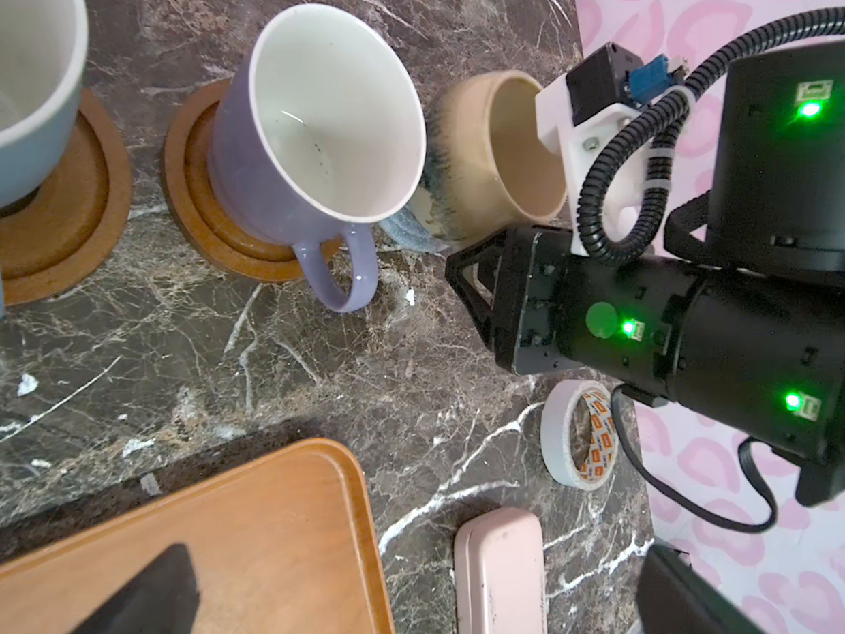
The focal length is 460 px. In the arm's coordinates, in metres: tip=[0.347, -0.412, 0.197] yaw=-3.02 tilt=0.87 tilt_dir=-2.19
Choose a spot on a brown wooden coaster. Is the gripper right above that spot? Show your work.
Brown wooden coaster: pixel (58, 232)
Where the gripper would land: (183, 456)
Offset right in the picture ≈ -0.059 m
Offset up in the picture ≈ 0.098 m
Picture right, in the arm's axes = (cos(yaw), sin(yaw)) = (cos(-3.02), sin(-3.02)) = (-0.993, -0.121)
Picture up, in the arm's axes = (-sin(yaw), cos(yaw)) = (0.121, -0.993)
Move = offset right × picture right + offset up × picture up = -0.059 × (-0.993, -0.121) + 0.098 × (0.121, -0.993) = (0.070, -0.090) m
Target = tip + move = (0.347, -0.412) + (0.070, -0.090) = (0.417, -0.502) m
Length of the move = √(0.070² + (-0.090)²) = 0.114 m
Lined up (within 0.02 m)? 0.114 ≥ 0.02, so no
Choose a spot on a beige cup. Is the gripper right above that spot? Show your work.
Beige cup: pixel (490, 180)
Where the gripper would land: (183, 456)
Offset right in the picture ≈ 0.129 m
Offset up in the picture ≈ 0.139 m
Picture right, in the arm's axes = (cos(yaw), sin(yaw)) = (cos(-3.02), sin(-3.02)) = (-0.993, -0.121)
Picture up, in the arm's axes = (-sin(yaw), cos(yaw)) = (0.121, -0.993)
Move = offset right × picture right + offset up × picture up = 0.129 × (-0.993, -0.121) + 0.139 × (0.121, -0.993) = (-0.111, -0.154) m
Target = tip + move = (0.347, -0.412) + (-0.111, -0.154) = (0.236, -0.566) m
Length of the move = √((-0.111)² + (-0.154)²) = 0.190 m
Lined up (within 0.02 m)? 0.190 ≥ 0.02, so no
